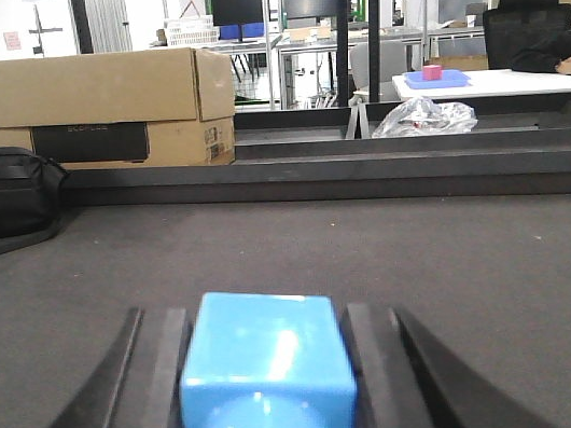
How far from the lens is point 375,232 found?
2.728ft

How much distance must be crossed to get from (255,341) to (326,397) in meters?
0.016

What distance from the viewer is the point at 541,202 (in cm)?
89.2

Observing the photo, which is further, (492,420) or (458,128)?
(458,128)

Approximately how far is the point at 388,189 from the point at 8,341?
63.4 centimetres

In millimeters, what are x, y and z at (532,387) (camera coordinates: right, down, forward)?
(224, 158, 503)

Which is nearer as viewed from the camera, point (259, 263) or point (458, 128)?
point (259, 263)

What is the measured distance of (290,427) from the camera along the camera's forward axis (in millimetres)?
78

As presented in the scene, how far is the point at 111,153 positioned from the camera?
3.326 ft

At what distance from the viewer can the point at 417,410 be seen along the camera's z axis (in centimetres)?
8.2

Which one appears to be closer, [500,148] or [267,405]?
[267,405]

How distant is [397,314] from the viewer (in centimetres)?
10.4

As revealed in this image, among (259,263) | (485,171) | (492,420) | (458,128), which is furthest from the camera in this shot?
(458,128)

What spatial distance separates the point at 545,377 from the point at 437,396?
1.637ft

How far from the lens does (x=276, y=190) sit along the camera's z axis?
0.979 m

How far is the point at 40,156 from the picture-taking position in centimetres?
93.1

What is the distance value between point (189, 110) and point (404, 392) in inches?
36.58

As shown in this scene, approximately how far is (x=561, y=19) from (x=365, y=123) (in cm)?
174.4

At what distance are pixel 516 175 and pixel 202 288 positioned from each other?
56.1 centimetres

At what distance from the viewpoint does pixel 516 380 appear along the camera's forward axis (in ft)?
1.684

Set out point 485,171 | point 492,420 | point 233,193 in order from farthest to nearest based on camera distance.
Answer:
point 233,193
point 485,171
point 492,420

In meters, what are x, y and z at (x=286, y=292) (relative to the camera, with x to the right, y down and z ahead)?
(0.001, 0.098, 0.665)

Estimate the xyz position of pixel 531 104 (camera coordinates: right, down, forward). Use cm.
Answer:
(82.3, -37.0, 182.8)
